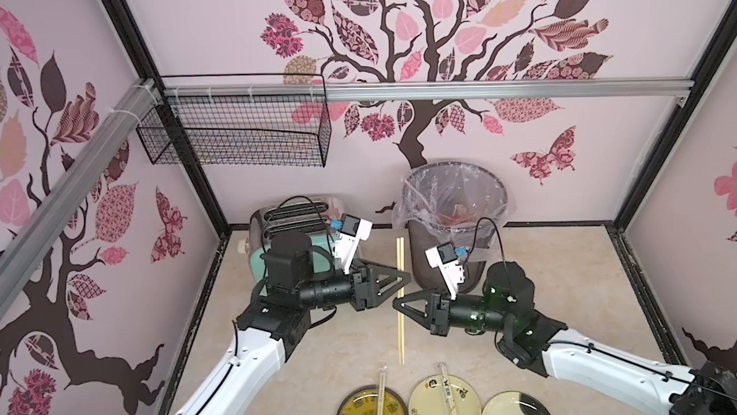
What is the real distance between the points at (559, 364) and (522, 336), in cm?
7.0
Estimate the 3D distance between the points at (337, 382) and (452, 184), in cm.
54.0
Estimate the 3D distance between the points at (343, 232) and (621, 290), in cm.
80.6
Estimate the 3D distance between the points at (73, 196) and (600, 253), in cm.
120.3
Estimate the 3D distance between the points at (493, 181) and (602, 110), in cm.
34.2
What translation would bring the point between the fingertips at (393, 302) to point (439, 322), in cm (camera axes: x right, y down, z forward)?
7.5, 2.7, -6.1
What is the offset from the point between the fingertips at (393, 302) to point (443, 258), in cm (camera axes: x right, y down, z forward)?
8.3, -7.5, -4.7
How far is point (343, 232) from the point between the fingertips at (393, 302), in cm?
15.6
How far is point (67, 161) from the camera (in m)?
0.701
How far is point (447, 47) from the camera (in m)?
0.898
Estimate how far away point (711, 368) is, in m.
0.473
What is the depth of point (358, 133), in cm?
105.0
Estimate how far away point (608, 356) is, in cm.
54.2
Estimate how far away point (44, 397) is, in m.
0.656
